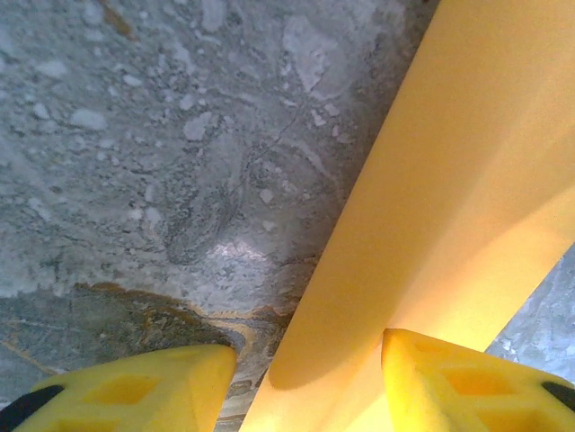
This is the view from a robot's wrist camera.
distance pixel <84, 270> and pixel <91, 389>
I need it in centimetres. No need to be exact.
2 centimetres
how far between pixel <524, 144> and pixel <367, 243>
I need it in centimetres. No need to be exact.
4 centimetres
Estimate the true distance between pixel <377, 203> and pixel <171, 301>. I need it in centimetres. No need to be exact.
5 centimetres
Is the gap between the camera and pixel <171, 301> smaller than 3 centimetres? (Y/N)
N
Say the depth of pixel <282, 261>. I need it in centimetres. No need to be exact.
8 centimetres
Please tell me the depth of pixel <367, 243> as seen from the camera. I need it in centimetres. No need to be exact.
8 centimetres
Distance of pixel <91, 389> from the lens? I need it in centimetres. No need to be exact.
6 centimetres
